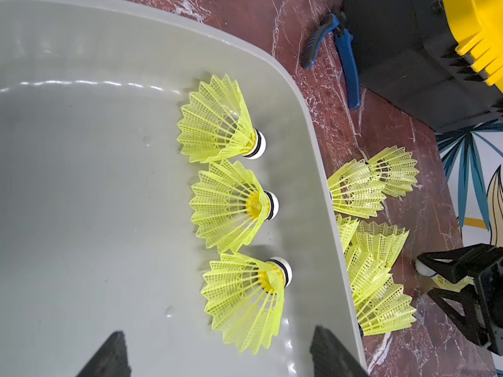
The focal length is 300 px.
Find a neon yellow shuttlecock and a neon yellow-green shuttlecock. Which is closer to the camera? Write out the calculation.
Neon yellow shuttlecock: at (246, 282), depth ~ 23.6 cm
Neon yellow-green shuttlecock: at (356, 187), depth ~ 31.8 cm
Depths: 23.6 < 31.8
Closer: neon yellow shuttlecock
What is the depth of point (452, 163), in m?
0.649
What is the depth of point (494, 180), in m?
0.594
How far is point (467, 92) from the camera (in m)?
0.464
